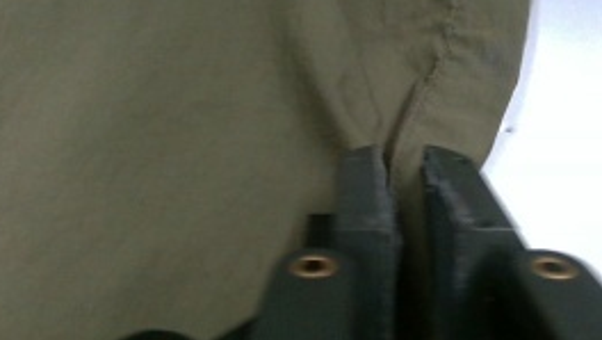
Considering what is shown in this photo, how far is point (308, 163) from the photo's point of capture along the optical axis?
0.344 feet

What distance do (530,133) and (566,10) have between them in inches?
2.00

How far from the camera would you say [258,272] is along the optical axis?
9.6 cm

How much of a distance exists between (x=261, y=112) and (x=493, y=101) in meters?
0.053

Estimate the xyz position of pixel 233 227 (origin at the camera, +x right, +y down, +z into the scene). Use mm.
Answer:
(-13, 11, 99)

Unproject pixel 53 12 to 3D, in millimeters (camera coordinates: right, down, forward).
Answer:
(-59, -38, 124)

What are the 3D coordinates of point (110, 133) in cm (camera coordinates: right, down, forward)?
(-3.9, -0.8, 10.7)

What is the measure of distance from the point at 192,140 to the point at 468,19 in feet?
0.249

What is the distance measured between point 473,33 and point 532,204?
0.150 ft

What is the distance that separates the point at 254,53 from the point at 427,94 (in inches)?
1.70

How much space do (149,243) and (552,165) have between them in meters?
0.092

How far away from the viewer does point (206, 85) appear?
0.117 m

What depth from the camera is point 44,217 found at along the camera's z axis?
0.329 ft

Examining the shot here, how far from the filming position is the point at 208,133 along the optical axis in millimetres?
109

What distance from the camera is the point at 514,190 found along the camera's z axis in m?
0.110

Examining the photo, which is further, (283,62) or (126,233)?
(283,62)

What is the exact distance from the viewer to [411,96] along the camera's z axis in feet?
0.364

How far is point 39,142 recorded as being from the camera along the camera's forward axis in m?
0.106

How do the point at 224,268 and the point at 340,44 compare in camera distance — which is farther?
the point at 340,44

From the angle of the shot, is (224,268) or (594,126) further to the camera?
(594,126)

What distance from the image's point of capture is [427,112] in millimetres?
107
